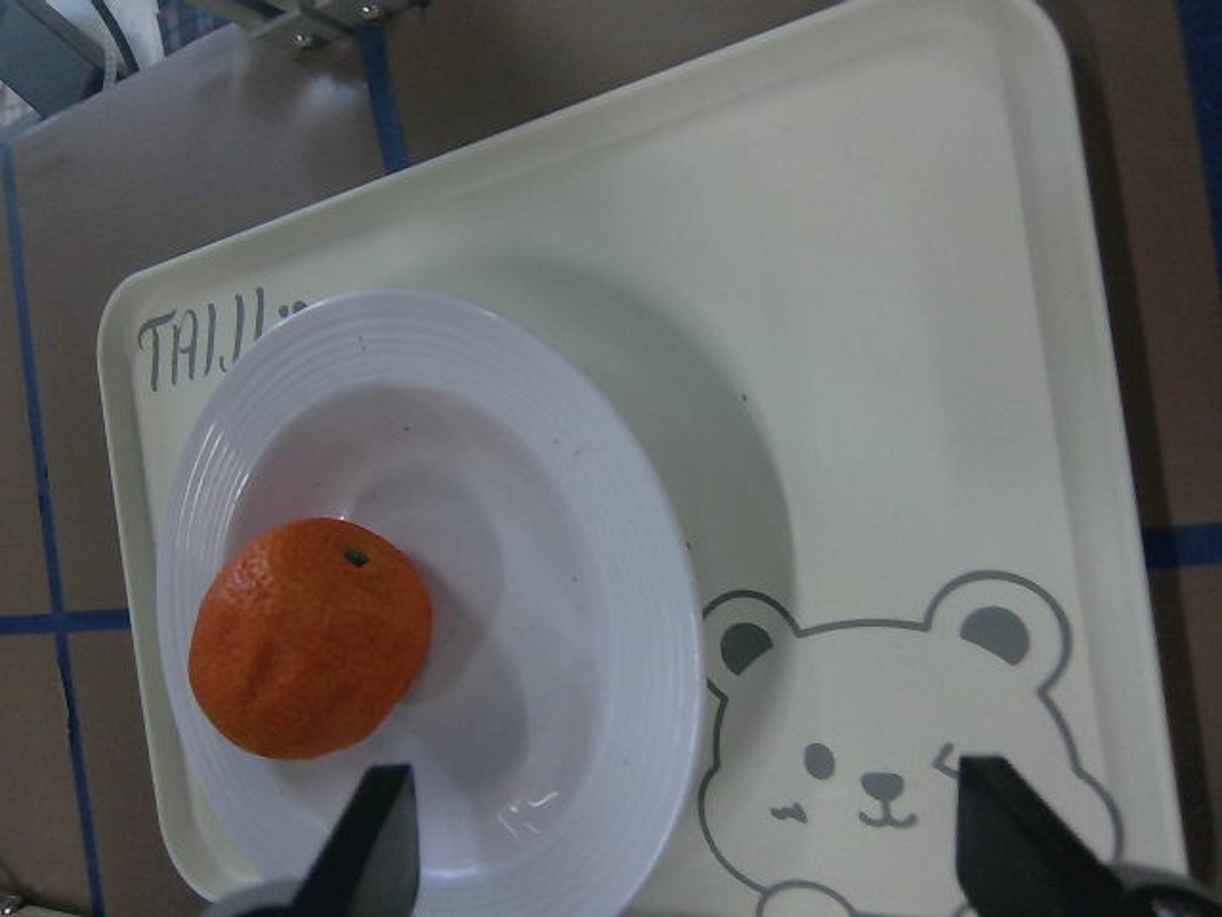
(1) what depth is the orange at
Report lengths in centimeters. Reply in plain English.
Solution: Maybe 26.7cm.
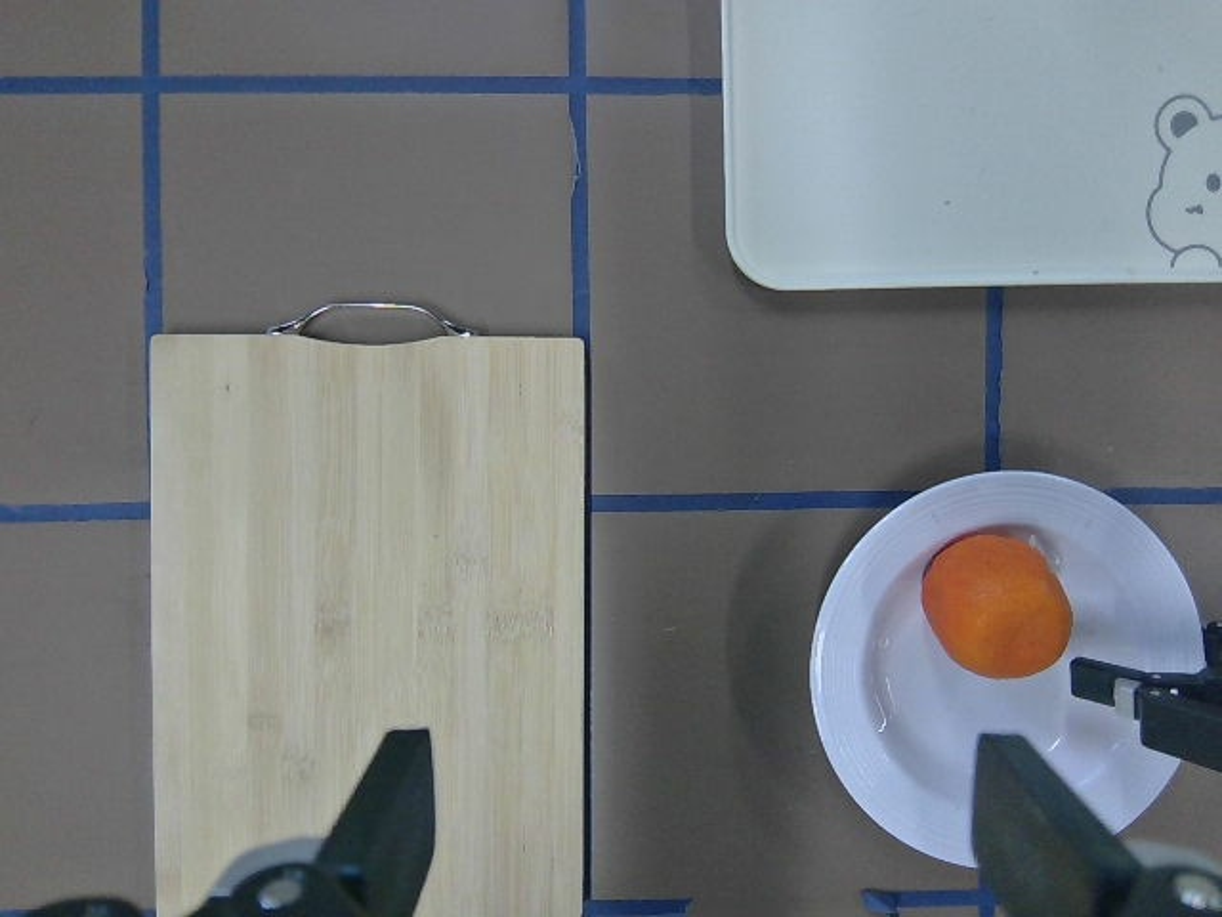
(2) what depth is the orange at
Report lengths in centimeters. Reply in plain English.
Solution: Maybe 44.7cm.
